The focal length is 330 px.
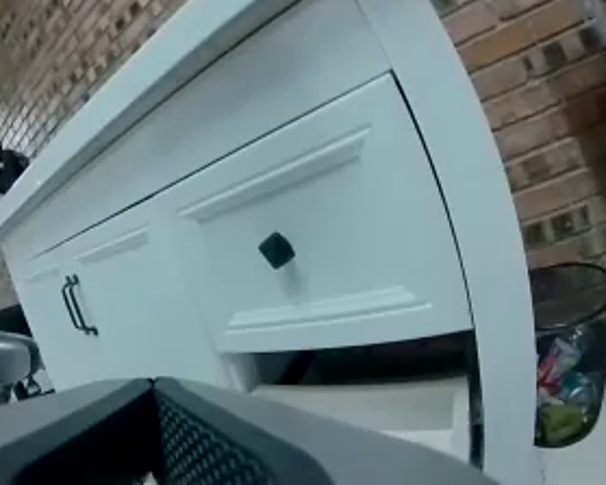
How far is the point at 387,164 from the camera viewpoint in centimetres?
28.4

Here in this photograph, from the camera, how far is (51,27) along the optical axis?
0.904m

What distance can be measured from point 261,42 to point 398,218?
197 millimetres

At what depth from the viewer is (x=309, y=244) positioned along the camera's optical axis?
33.0 centimetres

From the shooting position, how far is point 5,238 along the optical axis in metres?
0.585

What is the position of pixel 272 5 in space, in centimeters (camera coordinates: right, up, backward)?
(-1.0, 20.3, -25.4)

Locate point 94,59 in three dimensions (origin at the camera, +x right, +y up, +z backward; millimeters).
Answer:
(-677, 663, -889)

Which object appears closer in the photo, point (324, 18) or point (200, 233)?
point (324, 18)

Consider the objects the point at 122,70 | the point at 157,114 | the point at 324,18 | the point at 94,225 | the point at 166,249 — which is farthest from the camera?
the point at 94,225

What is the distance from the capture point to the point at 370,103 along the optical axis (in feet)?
0.889

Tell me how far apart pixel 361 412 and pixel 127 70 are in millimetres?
472

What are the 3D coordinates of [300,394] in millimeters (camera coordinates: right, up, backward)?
(7, -190, -415)

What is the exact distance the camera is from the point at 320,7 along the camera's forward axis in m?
0.258

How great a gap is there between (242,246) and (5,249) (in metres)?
0.722

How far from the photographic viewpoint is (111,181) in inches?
15.67

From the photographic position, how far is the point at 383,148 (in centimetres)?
28.1

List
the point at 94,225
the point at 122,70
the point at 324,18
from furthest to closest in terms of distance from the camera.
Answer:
the point at 94,225 > the point at 122,70 > the point at 324,18

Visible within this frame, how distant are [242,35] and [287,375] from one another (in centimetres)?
49.0

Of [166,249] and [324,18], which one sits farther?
[166,249]

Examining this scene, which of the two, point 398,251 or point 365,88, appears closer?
point 365,88

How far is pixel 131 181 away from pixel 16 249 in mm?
494

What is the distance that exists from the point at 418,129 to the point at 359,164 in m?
0.054

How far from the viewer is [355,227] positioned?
1.020 feet
